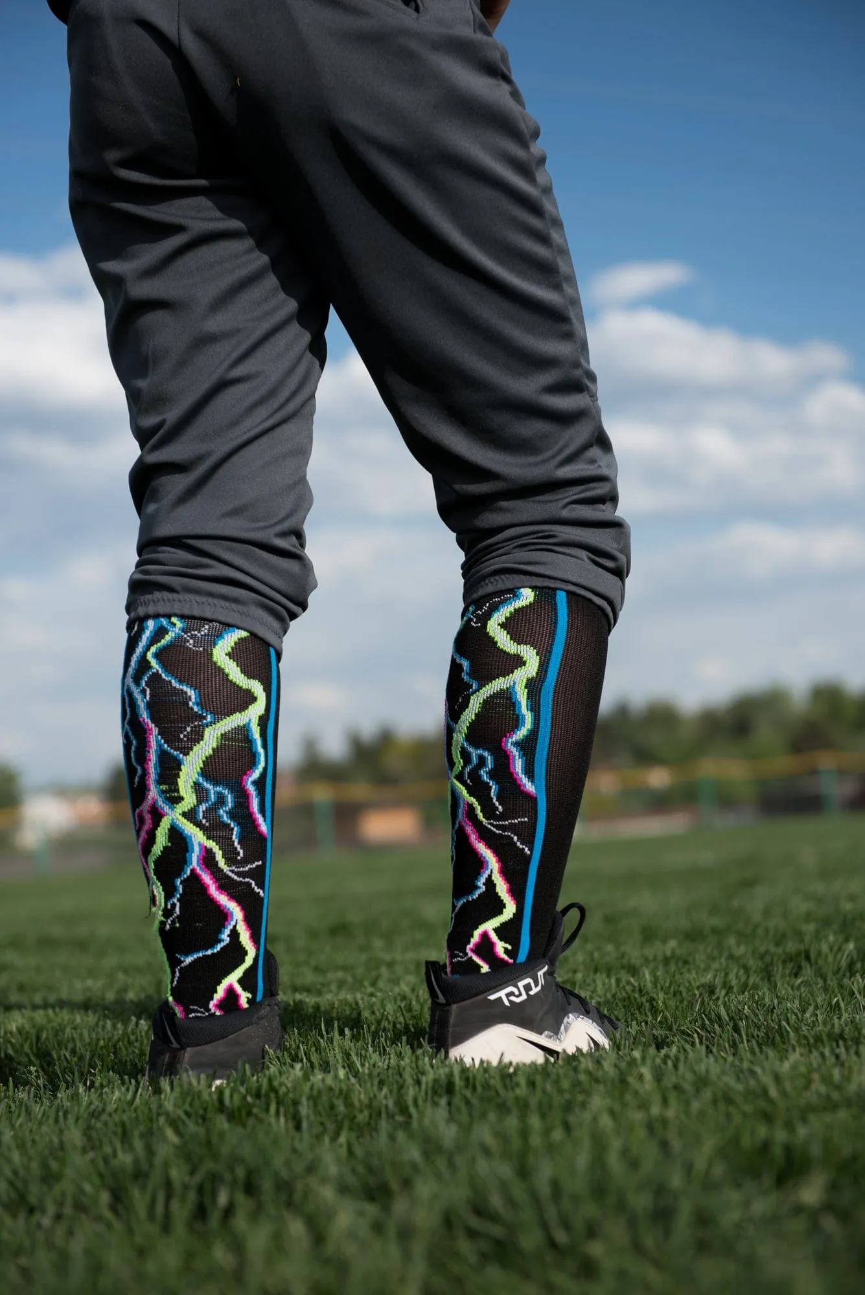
- Determine whether the knee-high sock at 205,799 is narrower than 200 millimeters.
- yes
- How wide is the black cleat at 514,1010, so I know how far to open the claw? Roughly is fine. Reply in plain English.
- Edge to edge, the black cleat at 514,1010 spans 99 millimeters.
- What's the camera's distance to the white cleat sole? Roughly is fine. Reply in plain English.
- Relative to the camera, the white cleat sole sits at a depth of 1179 millimeters.
- Range to the knee-high sock at 205,799? Roughly is fine. Reply in plain English.
- As far as I can tell, the knee-high sock at 205,799 is 1174 millimeters from the camera.
- I'd like the distance from the camera to the black cleat at 514,1010. Roughly is fine. Reply in plain English.
- From the lens, the black cleat at 514,1010 is about 1182 millimeters away.
